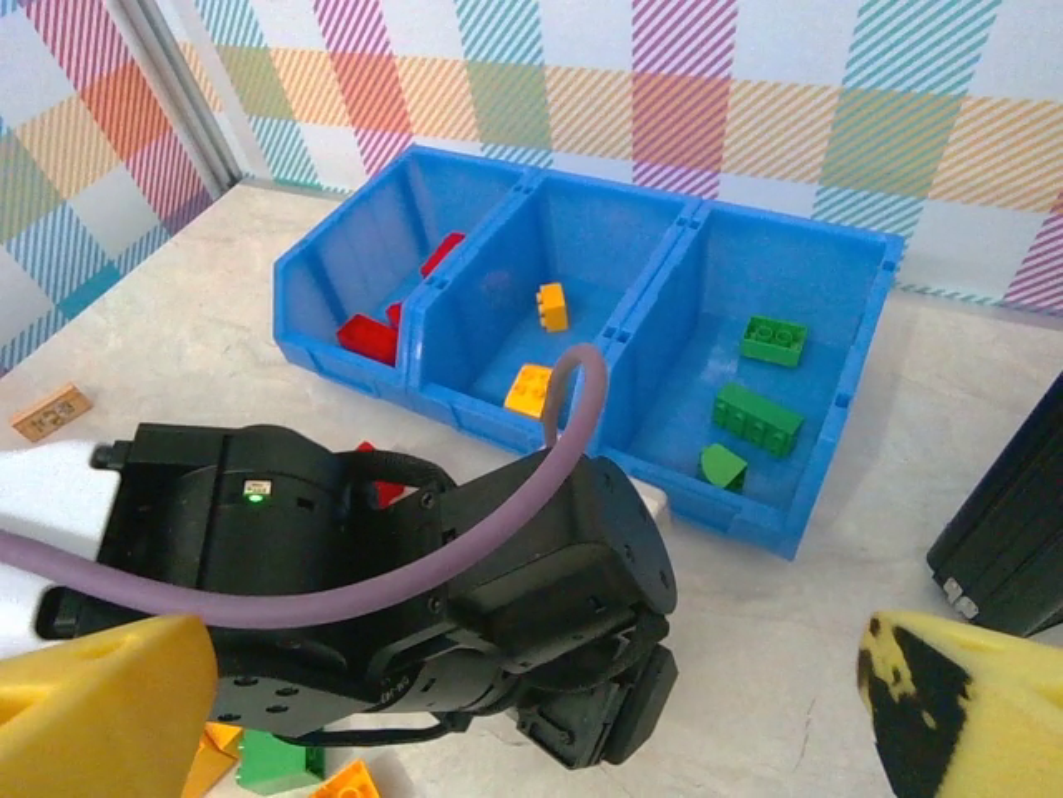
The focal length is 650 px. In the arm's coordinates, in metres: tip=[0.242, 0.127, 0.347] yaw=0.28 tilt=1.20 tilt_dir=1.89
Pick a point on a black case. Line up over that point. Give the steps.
Black case: pixel (1014, 516)
Spot straight below the gripper: below the image
Offset right in the image ~ 0.221 m
Offset up in the image ~ 0.139 m
Image right, in the arm's axes = (cos(yaw), sin(yaw)) = (cos(0.28), sin(0.28)) = (0.961, 0.276)
Image up, in the arm's axes = (-sin(yaw), cos(yaw)) = (-0.276, 0.961)
Move = offset right * image right + offset up * image up = 0.221 * (0.961, 0.276) + 0.139 * (-0.276, 0.961) = (0.174, 0.195) m
Target = tip + move = (0.242, 0.127) + (0.174, 0.195) = (0.416, 0.322) m
Distance to move = sqrt(0.174**2 + 0.195**2) = 0.261 m
Lined up before the move (within 0.02 m)? 0.261 >= 0.02, so no
